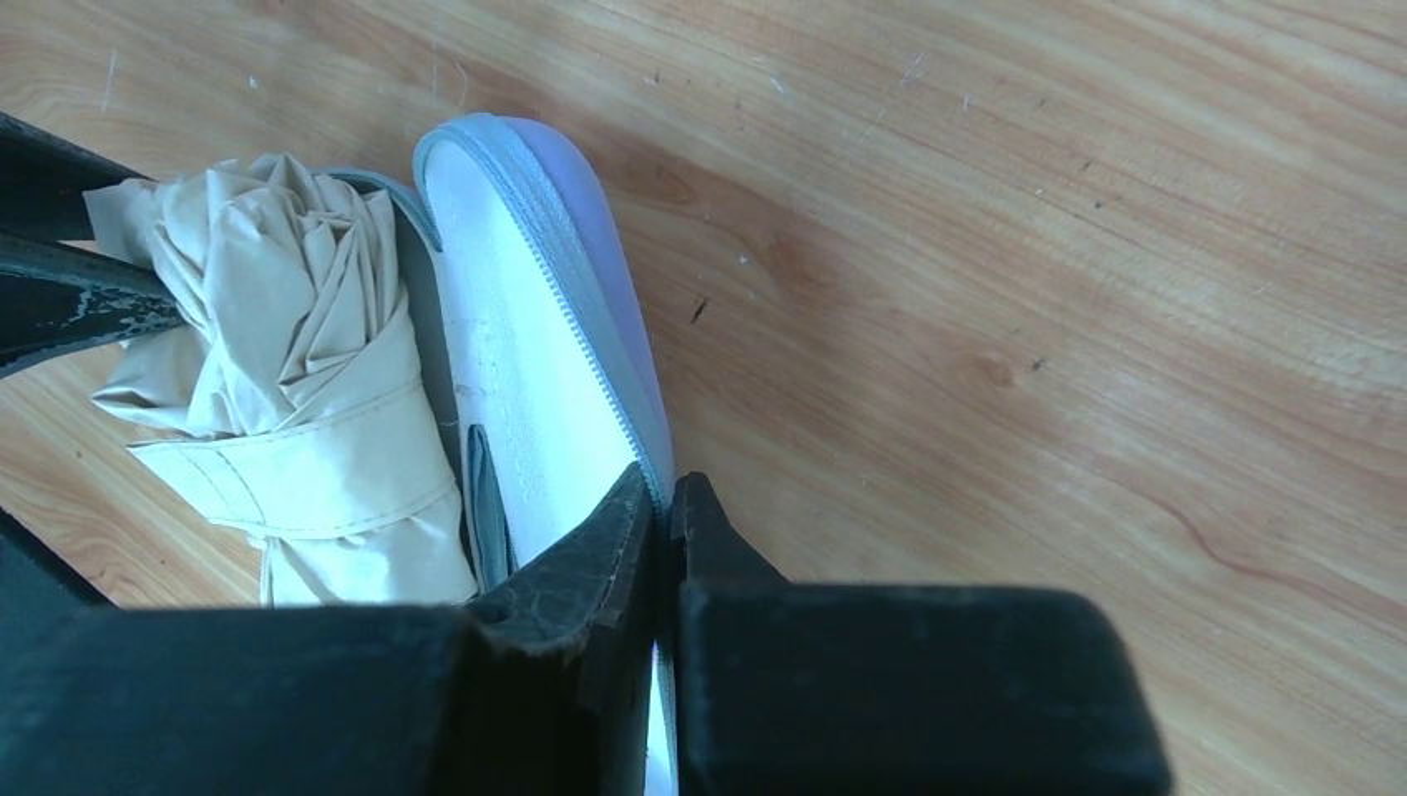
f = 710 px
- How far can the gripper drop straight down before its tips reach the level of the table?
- 4.0 centimeters.
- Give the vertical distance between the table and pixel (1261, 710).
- 0.0 centimeters.
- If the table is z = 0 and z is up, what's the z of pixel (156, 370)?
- 6.4 centimeters.
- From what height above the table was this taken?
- 17.0 centimeters.
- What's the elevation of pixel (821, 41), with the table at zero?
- 0.0 centimeters.
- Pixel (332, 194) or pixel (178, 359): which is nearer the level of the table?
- Pixel (332, 194).
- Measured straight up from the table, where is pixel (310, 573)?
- 5.6 centimeters.
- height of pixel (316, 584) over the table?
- 5.6 centimeters.
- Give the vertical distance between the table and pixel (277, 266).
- 5.6 centimeters.
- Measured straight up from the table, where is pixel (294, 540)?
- 5.7 centimeters.
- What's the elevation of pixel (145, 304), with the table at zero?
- 6.6 centimeters.
